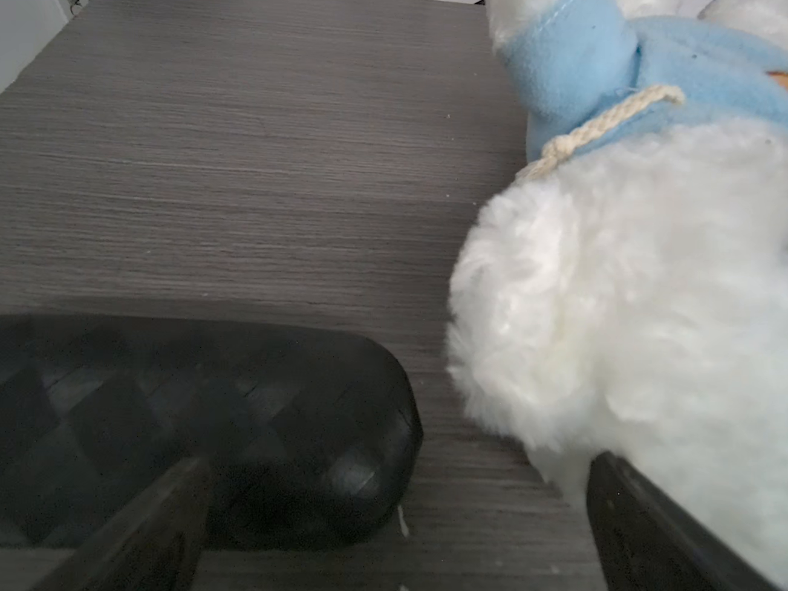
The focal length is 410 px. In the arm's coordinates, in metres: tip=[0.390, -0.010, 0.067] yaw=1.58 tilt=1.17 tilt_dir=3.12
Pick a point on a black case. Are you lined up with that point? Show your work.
Black case: at (130, 426)
Where the gripper would land if lowered straight down: (386, 505)
Gap right in the picture ≈ -0.071 m
Gap up in the picture ≈ 0.015 m
Picture right, in the arm's axes = (cos(yaw), sin(yaw)) = (cos(1.58), sin(1.58)) = (-0.009, 1.000)
Picture up, in the arm's axes = (-sin(yaw), cos(yaw)) = (-1.000, -0.009)
Move = gap right × picture right + gap up × picture up = -0.071 × (-0.009, 1.000) + 0.015 × (-1.000, -0.009) = (-0.014, -0.071) m
New position = tip + move = (0.390, -0.010) + (-0.014, -0.071) = (0.376, -0.081) m
Length of the move = √((-0.014)² + (-0.071)²) = 0.072 m
Lined up (within 0.02 m)? 0.072 ≥ 0.02, so no
